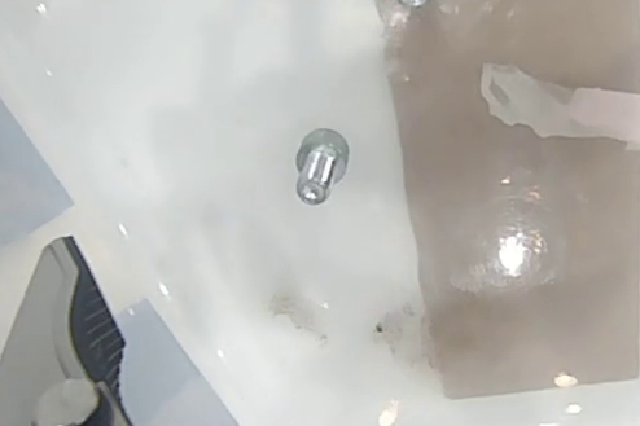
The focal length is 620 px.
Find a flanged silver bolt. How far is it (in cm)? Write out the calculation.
Pixel: (323, 158)
Opposite edges: (322, 128), (322, 202)
Span in the image = 202 - 128 = 74 px
True span ≈ 1.9 cm
Distance = focal length * true span / span in the image = 620 * 1.9 / 74 = 15.9 cm
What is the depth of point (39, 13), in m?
0.142
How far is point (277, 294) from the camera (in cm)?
18.4
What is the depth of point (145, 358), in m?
0.182
